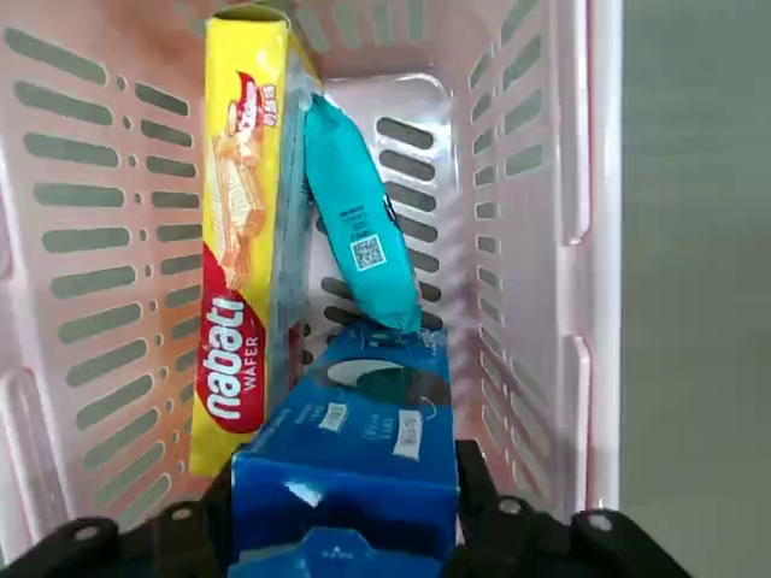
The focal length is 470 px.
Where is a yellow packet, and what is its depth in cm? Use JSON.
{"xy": [260, 78], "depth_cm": 18.0}
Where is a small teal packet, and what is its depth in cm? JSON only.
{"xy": [368, 243], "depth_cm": 23.5}
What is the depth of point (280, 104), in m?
0.184
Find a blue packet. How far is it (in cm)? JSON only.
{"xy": [354, 454], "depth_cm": 12.9}
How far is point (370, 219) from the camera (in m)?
0.233
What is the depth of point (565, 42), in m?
0.128
